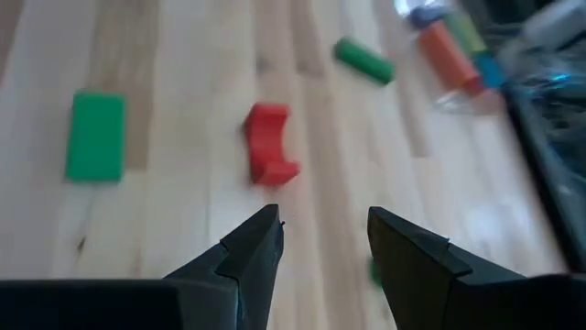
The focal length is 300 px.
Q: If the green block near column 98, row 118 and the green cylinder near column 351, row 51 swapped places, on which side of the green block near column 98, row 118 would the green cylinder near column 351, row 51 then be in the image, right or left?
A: Left.
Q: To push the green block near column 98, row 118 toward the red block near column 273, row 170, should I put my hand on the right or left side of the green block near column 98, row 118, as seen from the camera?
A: Left.
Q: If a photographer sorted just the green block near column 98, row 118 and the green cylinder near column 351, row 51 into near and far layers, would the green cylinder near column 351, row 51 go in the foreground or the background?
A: The background.
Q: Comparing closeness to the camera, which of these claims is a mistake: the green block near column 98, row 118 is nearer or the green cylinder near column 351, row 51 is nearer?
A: The green cylinder is nearer.
